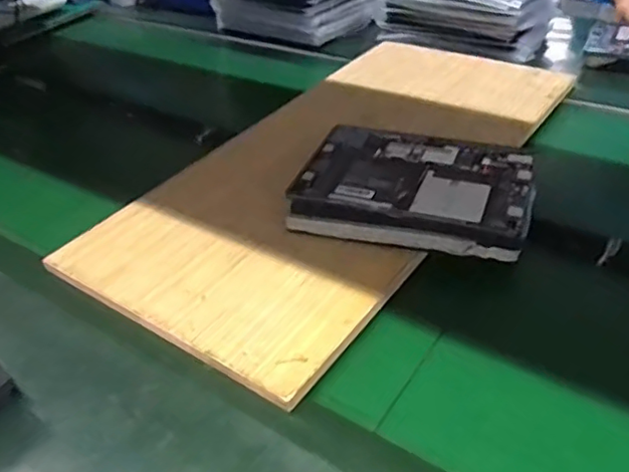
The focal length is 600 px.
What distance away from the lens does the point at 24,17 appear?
4.509 ft

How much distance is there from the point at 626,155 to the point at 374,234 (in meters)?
0.43

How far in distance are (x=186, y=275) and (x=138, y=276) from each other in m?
0.05

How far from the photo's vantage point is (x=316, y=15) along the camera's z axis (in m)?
1.10

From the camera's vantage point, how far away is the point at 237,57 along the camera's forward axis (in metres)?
1.36

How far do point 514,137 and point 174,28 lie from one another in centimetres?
106.3

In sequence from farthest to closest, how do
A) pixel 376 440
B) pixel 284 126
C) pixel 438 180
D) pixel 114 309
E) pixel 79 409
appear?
pixel 284 126 > pixel 438 180 > pixel 114 309 > pixel 79 409 > pixel 376 440

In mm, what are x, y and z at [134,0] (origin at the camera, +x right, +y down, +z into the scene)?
(-422, -552, 1415)

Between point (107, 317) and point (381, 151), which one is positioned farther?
point (381, 151)

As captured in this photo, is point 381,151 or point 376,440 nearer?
point 376,440

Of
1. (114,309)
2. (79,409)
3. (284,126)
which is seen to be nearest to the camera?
(79,409)

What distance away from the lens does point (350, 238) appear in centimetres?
63.0

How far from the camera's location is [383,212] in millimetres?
630

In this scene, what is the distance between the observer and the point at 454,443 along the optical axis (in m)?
0.49

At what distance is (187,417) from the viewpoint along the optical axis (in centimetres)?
51.5

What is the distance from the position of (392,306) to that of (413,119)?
1.050ft

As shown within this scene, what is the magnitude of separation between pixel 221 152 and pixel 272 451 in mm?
454

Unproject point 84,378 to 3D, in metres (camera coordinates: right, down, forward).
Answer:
(-0.218, 0.135, 0.574)

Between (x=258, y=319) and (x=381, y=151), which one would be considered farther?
(x=381, y=151)

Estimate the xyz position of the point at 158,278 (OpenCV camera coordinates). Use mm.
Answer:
(-161, 44, 625)

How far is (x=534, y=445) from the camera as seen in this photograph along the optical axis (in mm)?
488

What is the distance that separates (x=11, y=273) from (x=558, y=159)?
0.74m

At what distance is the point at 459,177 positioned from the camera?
67.9 cm
